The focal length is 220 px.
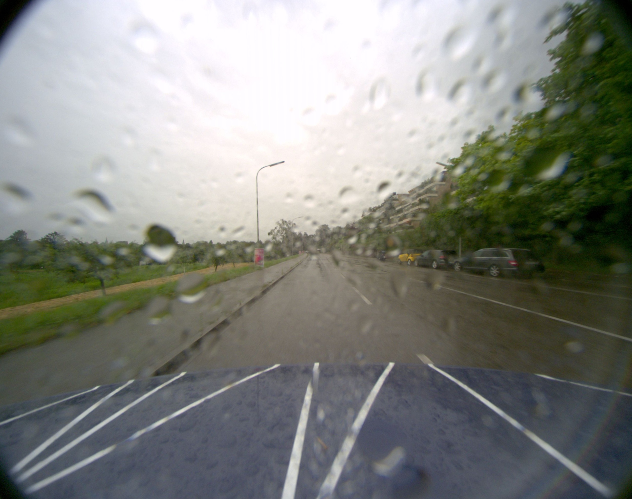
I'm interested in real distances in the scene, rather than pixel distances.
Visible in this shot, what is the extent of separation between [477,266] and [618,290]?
4769 mm

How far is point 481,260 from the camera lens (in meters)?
12.1

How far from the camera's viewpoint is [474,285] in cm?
922

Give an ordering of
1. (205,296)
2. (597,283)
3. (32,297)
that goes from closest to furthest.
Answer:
(205,296) → (597,283) → (32,297)

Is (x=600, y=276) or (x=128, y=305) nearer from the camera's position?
(x=128, y=305)

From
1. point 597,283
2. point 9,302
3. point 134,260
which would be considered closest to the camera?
point 597,283

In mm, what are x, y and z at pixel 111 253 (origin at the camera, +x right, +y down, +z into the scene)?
(-16176, 77, 17468)

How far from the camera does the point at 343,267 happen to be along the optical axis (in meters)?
19.5

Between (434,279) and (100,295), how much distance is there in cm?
2850

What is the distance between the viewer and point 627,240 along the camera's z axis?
12861 mm

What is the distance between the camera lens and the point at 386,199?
74.6 meters

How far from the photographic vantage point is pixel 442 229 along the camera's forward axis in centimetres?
2095

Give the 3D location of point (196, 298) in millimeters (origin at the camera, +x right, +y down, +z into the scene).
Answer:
(-4040, 1551, 7397)

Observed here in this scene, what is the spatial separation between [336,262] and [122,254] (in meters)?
21.5

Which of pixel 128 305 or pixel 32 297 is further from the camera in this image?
pixel 32 297

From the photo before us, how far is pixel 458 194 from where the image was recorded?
50.5 feet

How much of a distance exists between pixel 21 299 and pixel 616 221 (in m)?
51.4

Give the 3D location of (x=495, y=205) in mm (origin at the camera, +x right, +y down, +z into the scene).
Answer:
(10197, -2657, 12667)

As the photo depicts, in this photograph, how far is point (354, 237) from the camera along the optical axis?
68.8 metres

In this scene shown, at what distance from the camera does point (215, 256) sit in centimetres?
3770

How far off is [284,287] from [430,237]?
18605 millimetres

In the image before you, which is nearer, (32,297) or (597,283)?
(597,283)

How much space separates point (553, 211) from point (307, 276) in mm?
11800
